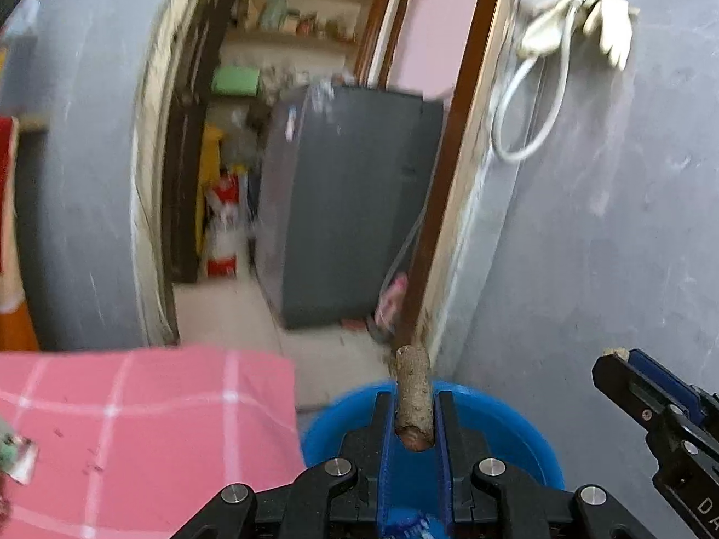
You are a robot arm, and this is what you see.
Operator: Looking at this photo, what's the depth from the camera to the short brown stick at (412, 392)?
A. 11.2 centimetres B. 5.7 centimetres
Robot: A.
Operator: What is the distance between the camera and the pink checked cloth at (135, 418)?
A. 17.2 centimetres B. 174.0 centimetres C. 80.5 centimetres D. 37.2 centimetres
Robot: A.
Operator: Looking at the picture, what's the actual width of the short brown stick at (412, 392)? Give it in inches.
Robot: 0.5 inches.
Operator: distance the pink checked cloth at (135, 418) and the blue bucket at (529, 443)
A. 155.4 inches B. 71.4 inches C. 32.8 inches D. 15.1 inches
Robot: D.
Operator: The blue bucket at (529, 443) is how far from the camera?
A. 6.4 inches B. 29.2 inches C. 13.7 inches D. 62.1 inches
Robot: C.
